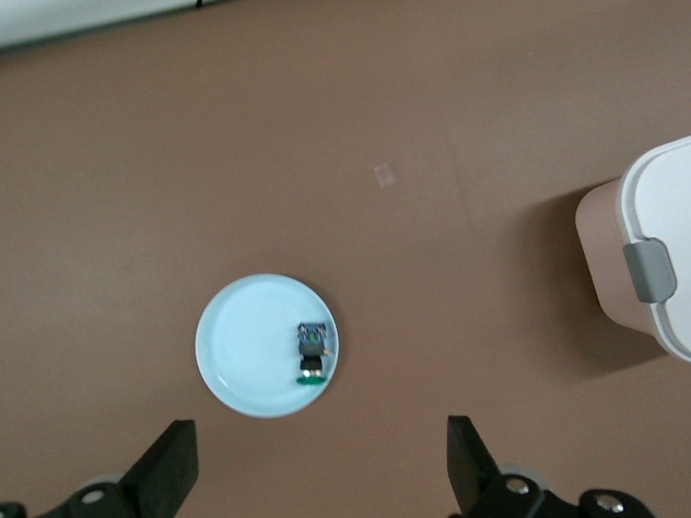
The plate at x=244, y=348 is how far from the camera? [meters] ~0.565 m
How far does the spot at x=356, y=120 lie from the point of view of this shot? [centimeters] ~57.5 cm
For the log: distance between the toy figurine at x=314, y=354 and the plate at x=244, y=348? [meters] ~0.099 m
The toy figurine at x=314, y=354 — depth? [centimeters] ~53.9 cm
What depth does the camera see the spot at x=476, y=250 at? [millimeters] ~575 mm
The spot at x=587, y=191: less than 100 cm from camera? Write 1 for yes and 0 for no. 1
